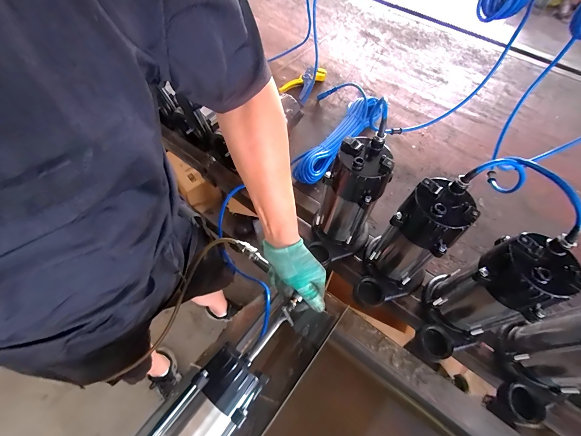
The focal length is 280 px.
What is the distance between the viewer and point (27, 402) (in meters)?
1.063

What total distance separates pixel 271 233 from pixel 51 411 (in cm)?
128.4

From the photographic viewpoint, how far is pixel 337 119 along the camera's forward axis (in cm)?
80.8

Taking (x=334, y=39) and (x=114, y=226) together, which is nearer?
(x=114, y=226)

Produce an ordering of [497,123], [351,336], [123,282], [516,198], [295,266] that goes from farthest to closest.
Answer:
[497,123] → [516,198] → [351,336] → [295,266] → [123,282]

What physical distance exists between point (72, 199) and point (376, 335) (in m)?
0.488

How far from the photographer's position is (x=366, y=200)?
436mm

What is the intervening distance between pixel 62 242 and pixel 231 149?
0.237 meters

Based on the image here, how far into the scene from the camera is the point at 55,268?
0.848 ft

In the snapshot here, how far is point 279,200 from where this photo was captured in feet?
1.407

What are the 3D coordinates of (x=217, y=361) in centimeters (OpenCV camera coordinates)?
(-10.3, 20.2, 39.4)

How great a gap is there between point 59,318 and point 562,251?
1.903 ft

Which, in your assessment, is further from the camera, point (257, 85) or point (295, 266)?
point (295, 266)

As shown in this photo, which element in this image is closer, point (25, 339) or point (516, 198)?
point (25, 339)

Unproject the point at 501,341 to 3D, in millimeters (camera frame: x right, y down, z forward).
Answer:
(370, 216, 493)

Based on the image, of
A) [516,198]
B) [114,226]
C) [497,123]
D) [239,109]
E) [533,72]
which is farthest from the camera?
[533,72]

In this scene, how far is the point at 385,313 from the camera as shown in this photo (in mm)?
755

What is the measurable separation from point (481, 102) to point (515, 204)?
1.248 ft

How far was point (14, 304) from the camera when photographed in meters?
0.260

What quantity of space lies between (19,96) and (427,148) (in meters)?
0.811

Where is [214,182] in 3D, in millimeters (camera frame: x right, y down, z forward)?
(-194, -91, 718)

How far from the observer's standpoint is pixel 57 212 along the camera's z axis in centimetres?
22.4

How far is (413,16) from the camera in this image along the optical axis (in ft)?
3.634
